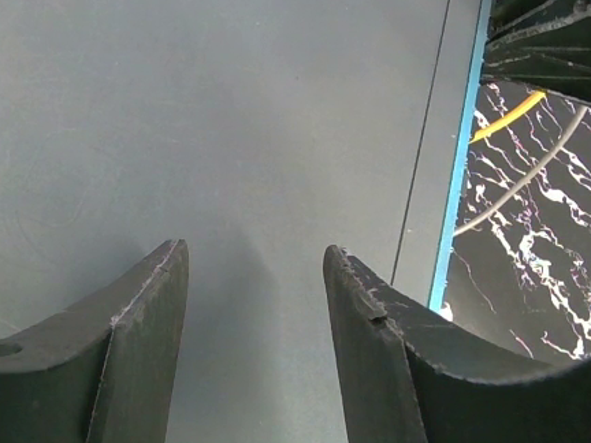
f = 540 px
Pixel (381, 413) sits 90 mm from the camera.
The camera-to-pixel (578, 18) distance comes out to 225 mm.
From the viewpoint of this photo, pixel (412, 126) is 217 mm away.
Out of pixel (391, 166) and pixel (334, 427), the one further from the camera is pixel (391, 166).
